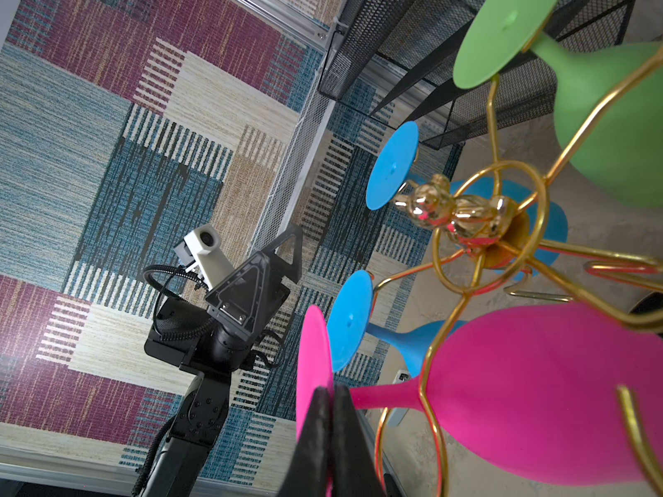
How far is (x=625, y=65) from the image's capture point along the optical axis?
15.7cm

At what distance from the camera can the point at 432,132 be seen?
0.74 metres

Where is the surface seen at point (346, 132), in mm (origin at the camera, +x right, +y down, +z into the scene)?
(36, -268, 691)

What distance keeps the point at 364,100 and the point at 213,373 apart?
641mm

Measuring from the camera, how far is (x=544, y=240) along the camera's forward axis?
132mm

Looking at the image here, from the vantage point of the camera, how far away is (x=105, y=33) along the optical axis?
1.800 ft

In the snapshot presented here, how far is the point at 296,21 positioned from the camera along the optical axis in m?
0.61

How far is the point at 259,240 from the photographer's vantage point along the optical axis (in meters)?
0.63

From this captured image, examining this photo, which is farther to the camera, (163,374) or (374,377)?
(374,377)

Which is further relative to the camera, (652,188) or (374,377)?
(374,377)

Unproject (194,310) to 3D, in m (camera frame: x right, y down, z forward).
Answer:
(-0.182, 0.077, 0.372)

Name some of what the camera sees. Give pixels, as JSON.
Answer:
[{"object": "pink wine glass", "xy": [540, 387]}]

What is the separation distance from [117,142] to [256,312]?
1.749 ft

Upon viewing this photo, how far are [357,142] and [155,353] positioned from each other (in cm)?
58.4

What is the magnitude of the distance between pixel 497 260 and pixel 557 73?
12.5cm

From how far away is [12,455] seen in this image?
57.5 centimetres

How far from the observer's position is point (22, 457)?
57.8 centimetres

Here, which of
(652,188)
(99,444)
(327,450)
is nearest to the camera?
(327,450)
